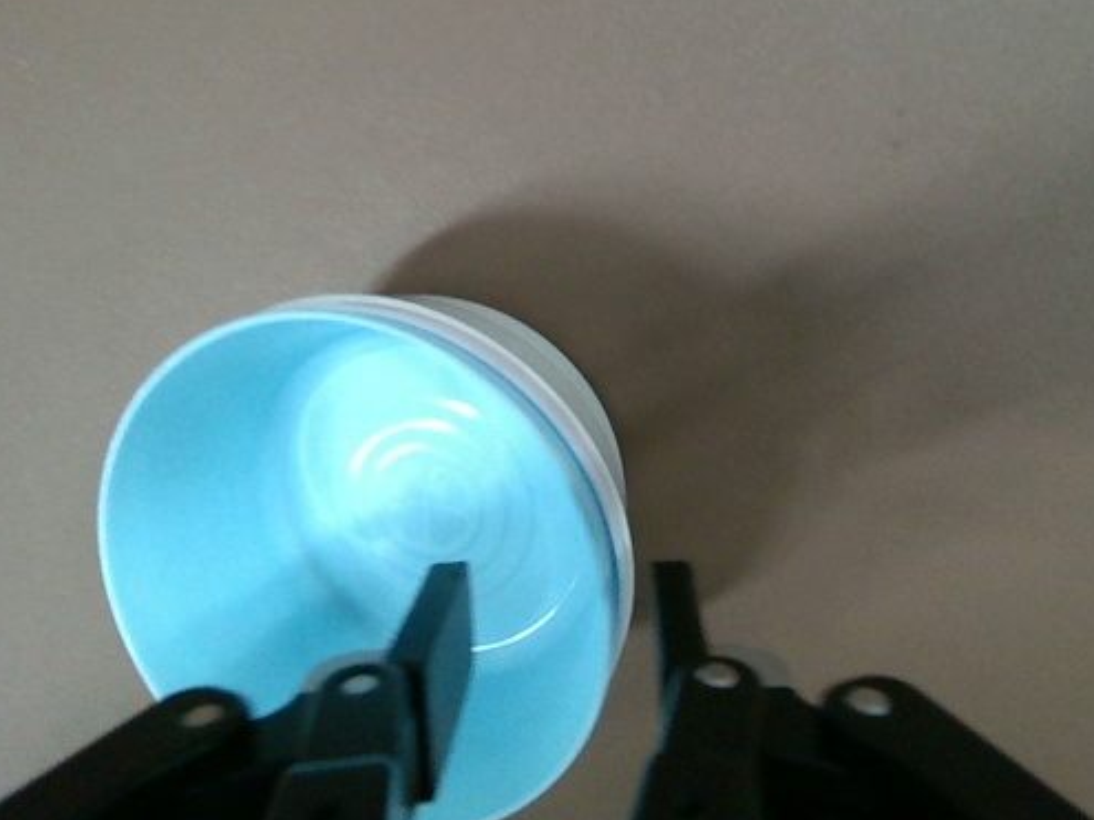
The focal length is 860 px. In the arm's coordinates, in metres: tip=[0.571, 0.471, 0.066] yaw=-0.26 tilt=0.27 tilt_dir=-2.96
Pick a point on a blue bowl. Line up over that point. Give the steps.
Blue bowl: at (345, 513)
Where the gripper would land: (620, 490)
Error right in the picture ≈ -0.069 m
Error up in the picture ≈ -0.007 m
Picture right, in the arm's axes = (cos(yaw), sin(yaw)) = (cos(-0.26), sin(-0.26)) = (0.966, -0.257)
Picture up, in the arm's axes = (-sin(yaw), cos(yaw)) = (0.257, 0.966)
Move = error right * picture right + error up * picture up = -0.069 * (0.966, -0.257) + (-0.007) * (0.257, 0.966) = (-0.068, 0.011) m
Target = tip + move = (0.571, 0.471) + (-0.068, 0.011) = (0.503, 0.482) m
Length of the move = sqrt((-0.068)^2 + 0.011^2) = 0.069 m
Lined up already (within 0.02 m)? 0.069 >= 0.02, so no
